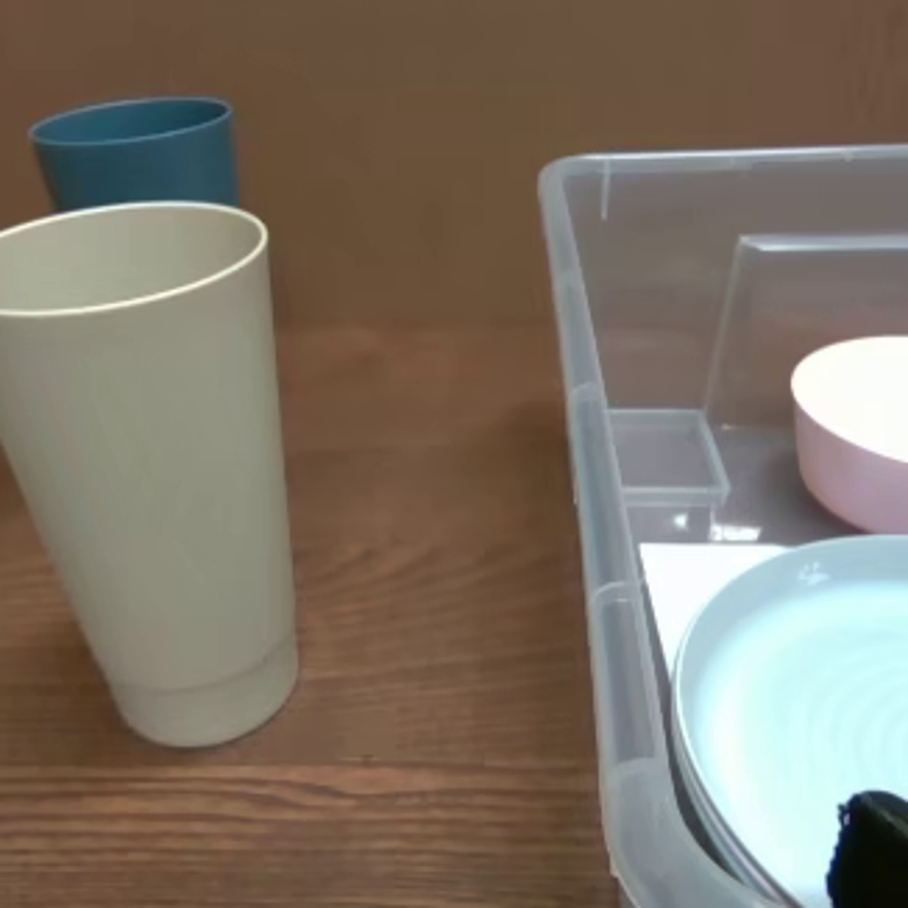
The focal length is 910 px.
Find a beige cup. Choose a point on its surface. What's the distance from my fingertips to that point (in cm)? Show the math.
Where the fingertips would meet: pixel (389, 824), depth ~ 9.5 cm
Beige cup: pixel (168, 343), depth ~ 22.5 cm
Forward = object depth - fingertip depth = 22.5 - 9.5 = 13.0 cm
Right of the fingertips ~ -5.6 cm
Down from the fingertips ~ -7.4 cm
Straight-line distance = sqrt(forward**2 + right**2 + down**2) = sqrt(13.0**2 + (-5.6)**2 + (-7.4)**2) = 16.0 cm
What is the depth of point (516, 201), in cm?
56.4
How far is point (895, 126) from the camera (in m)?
0.53
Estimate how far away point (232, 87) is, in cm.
53.3
